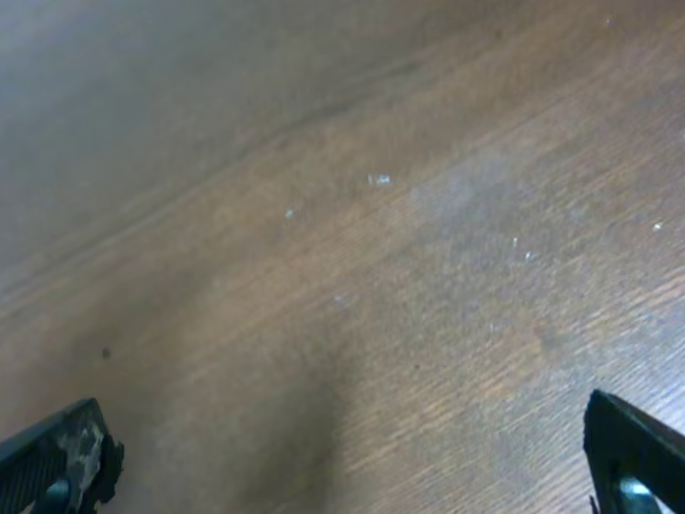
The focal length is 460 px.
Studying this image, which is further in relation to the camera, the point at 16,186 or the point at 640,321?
the point at 16,186

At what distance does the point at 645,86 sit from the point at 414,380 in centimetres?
20.1

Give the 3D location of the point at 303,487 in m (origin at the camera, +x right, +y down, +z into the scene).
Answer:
(-0.018, 0.102, 0.204)

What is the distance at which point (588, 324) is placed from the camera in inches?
8.20

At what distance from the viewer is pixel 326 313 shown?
0.24 m

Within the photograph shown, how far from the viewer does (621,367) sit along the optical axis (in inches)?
7.82

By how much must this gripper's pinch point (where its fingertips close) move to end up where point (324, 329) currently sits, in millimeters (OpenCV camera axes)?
(-6, 2, 138)

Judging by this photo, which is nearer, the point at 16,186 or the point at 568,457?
the point at 568,457

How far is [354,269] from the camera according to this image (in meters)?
0.24

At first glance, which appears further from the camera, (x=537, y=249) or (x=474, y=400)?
(x=537, y=249)

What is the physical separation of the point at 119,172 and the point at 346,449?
0.23 m

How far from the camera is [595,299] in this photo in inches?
8.36

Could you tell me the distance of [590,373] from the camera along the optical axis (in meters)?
0.20

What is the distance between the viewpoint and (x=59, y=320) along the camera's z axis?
0.27 m

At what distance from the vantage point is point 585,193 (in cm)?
23.4

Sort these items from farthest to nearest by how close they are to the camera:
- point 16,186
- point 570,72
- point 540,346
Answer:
point 16,186 > point 570,72 > point 540,346

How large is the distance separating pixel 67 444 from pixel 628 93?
293 mm

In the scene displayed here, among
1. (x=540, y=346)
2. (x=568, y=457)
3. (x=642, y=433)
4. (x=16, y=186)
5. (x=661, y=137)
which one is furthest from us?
(x=16, y=186)

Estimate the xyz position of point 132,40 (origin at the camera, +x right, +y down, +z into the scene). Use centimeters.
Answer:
(-17.3, -17.7, 37.1)

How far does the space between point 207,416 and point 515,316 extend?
0.16 metres

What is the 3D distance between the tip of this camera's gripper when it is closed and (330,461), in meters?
0.12

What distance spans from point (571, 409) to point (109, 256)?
0.864 feet

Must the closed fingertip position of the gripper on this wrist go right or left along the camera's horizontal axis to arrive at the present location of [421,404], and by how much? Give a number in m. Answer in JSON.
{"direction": "right", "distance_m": 0.039}

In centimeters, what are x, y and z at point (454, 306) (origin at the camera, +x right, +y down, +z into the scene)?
(5.4, 2.4, 22.4)

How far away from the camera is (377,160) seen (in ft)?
0.88

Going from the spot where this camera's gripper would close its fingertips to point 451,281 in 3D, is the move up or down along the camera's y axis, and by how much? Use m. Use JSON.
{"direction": "up", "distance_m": 0.022}
